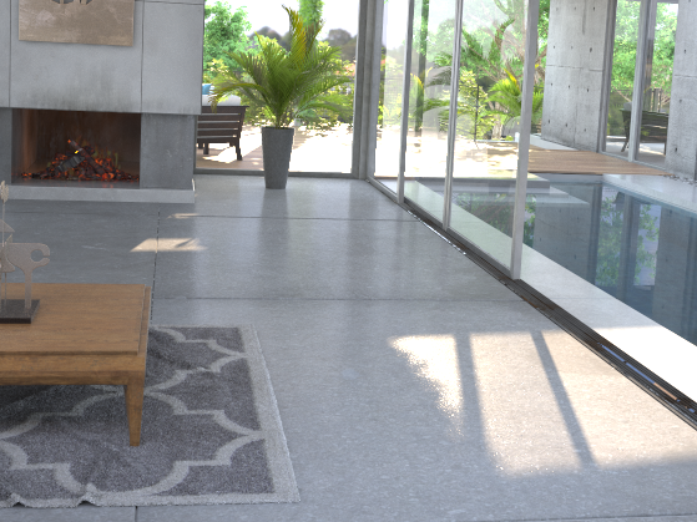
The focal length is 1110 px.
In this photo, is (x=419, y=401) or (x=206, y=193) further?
(x=206, y=193)

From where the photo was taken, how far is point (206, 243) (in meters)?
7.85

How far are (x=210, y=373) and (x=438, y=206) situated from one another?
4.59 meters

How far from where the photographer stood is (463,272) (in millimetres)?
7269

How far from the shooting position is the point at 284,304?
6.17 m

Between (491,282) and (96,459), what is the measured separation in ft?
12.0

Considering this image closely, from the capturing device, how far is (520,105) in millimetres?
6961

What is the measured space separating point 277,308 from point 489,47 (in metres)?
2.74

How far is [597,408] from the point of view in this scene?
461cm

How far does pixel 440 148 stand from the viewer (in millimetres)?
9038

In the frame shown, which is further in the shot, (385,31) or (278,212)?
(385,31)

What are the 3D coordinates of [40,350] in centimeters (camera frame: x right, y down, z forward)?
(-105, 30, 386)

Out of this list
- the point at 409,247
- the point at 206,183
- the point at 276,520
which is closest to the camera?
the point at 276,520

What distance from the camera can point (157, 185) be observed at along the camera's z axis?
383 inches

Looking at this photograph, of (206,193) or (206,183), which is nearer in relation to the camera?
(206,193)

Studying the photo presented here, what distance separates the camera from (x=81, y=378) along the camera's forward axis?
387 centimetres

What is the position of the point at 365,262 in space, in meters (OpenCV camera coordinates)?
(0.12, 0.01, 7.45)

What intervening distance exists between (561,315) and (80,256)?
3.12 meters

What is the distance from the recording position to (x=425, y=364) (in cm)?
514

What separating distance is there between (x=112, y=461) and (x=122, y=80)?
6.10 meters

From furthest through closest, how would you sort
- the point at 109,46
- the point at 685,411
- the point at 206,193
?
the point at 206,193
the point at 109,46
the point at 685,411

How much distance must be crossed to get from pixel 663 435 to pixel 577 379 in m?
0.73

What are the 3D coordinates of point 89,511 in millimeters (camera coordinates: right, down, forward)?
(-783, 756, 3449)
